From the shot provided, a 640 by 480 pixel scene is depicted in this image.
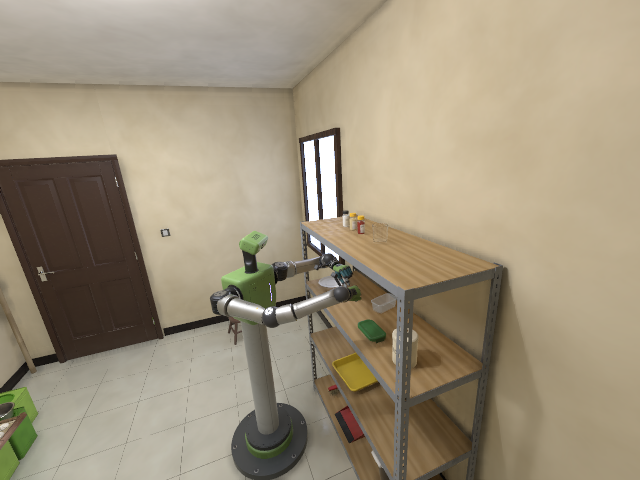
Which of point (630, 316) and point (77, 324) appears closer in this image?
point (630, 316)

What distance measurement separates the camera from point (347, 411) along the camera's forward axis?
207.4 centimetres

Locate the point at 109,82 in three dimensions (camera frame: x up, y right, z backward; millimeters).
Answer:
(1433, -1915, -2523)

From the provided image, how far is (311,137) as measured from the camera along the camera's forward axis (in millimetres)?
2691

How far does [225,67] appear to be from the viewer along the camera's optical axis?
2318 mm

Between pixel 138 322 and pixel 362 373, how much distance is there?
269.6cm

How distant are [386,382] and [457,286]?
1.629 feet

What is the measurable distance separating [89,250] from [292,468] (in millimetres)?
2747

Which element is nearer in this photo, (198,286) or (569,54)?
(569,54)

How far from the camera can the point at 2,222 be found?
255.0 centimetres

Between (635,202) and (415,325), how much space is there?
101.7cm

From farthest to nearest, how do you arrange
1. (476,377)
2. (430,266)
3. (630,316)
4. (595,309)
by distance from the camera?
(476,377), (430,266), (595,309), (630,316)

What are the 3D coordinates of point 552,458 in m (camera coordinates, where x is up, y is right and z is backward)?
(-0.795, 0.846, -1.009)

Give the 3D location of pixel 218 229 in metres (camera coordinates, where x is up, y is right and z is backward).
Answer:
(0.123, -1.186, -3.240)

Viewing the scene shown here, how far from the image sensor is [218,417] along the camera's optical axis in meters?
2.209

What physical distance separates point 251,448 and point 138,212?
246.0 cm

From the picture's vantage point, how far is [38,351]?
2.903 meters

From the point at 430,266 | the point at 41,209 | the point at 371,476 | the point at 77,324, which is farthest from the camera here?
the point at 77,324

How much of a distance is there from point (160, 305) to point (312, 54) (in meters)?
3.034

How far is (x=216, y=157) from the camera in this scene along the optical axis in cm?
304.4

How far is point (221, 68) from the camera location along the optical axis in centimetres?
233.6

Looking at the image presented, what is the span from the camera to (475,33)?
1.031 metres

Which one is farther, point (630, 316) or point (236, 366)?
point (236, 366)
